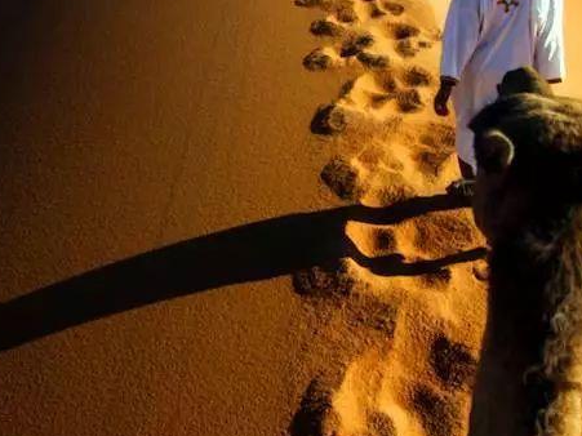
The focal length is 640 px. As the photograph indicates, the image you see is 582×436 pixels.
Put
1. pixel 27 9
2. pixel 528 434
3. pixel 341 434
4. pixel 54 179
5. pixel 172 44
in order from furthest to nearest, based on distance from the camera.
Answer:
pixel 27 9, pixel 172 44, pixel 54 179, pixel 341 434, pixel 528 434

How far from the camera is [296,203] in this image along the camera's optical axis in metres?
2.81

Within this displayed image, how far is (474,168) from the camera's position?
2734 mm

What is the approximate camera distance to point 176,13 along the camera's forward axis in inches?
172

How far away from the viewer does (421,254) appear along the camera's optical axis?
101 inches

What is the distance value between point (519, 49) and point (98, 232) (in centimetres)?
186

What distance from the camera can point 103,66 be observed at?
3.85 meters

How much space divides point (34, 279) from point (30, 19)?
2.80 m

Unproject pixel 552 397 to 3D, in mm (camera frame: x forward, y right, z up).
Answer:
(1167, 459, -310)

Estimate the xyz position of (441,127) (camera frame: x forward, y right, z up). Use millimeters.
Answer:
(3281, 777, 475)

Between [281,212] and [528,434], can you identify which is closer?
[528,434]

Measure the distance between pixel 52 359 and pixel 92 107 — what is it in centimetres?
169

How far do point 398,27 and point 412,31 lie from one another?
11 cm

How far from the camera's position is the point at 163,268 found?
2.53 m

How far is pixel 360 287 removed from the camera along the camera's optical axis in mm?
2383

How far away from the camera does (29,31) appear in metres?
4.37

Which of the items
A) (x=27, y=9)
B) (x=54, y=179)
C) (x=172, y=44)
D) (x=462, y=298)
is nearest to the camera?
(x=462, y=298)

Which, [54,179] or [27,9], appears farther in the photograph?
[27,9]

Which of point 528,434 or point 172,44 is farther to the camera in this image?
point 172,44

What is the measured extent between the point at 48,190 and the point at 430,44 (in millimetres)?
2416

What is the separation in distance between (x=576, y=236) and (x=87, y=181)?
2.32m

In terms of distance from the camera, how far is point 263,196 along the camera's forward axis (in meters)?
2.86

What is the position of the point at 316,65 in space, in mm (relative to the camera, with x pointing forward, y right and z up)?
(3741, 153, 913)
